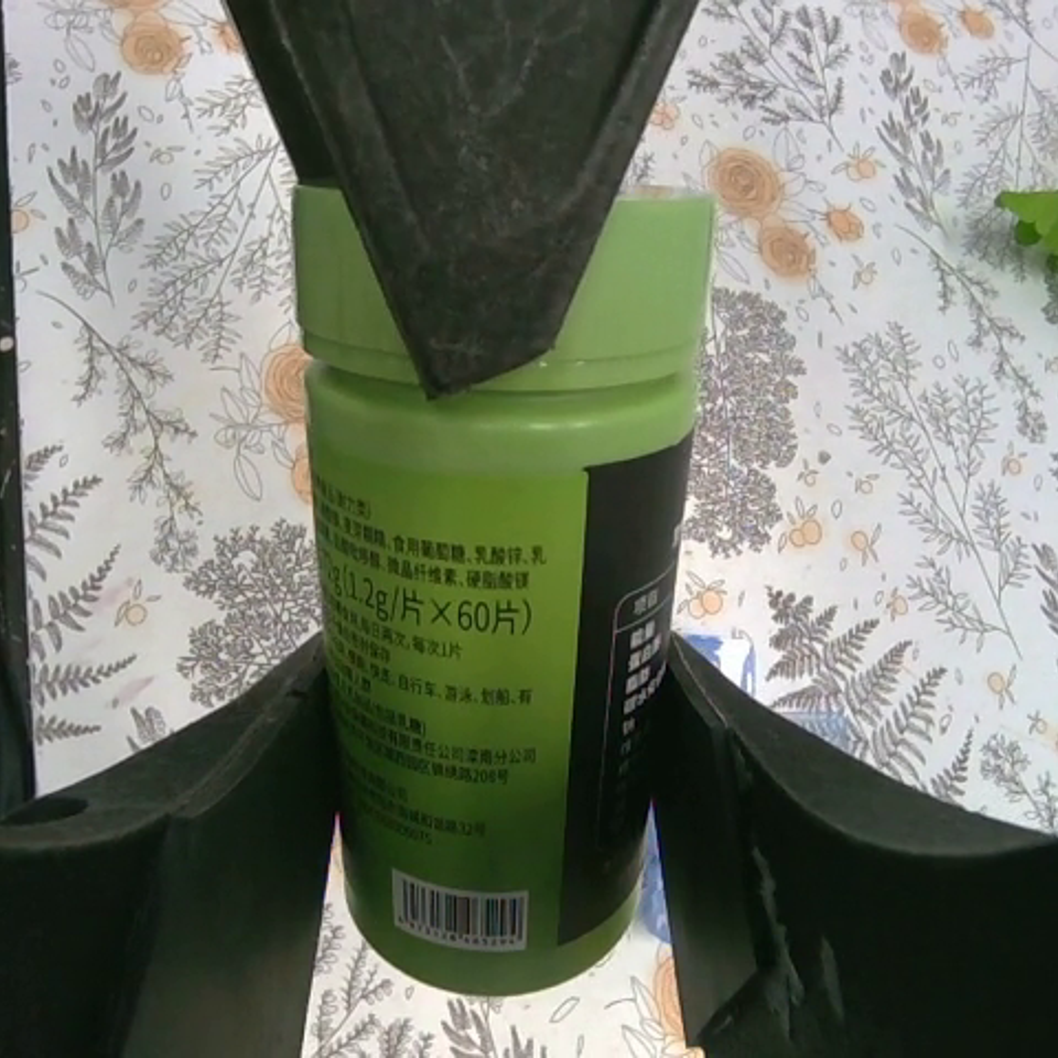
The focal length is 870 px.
* **the label at column 499, row 607 grasp width:** 42 mm
* **the lid at column 635, row 314-the barcode closer to camera:** the lid
